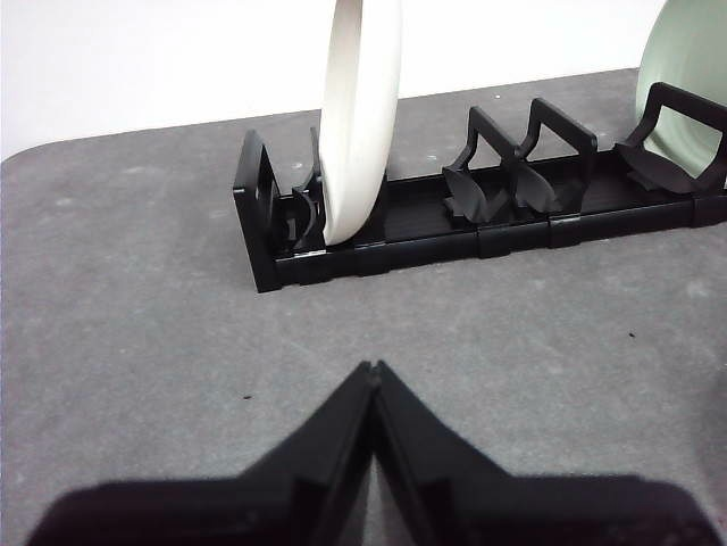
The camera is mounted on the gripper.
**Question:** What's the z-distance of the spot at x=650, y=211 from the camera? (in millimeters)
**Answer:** 367

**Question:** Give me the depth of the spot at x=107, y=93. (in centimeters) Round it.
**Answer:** 66

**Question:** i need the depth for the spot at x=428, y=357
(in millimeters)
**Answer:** 292

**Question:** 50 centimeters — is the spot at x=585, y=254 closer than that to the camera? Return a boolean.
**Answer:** True

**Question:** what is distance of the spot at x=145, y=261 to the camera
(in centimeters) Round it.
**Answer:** 41

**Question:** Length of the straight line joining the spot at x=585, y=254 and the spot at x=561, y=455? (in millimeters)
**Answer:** 171

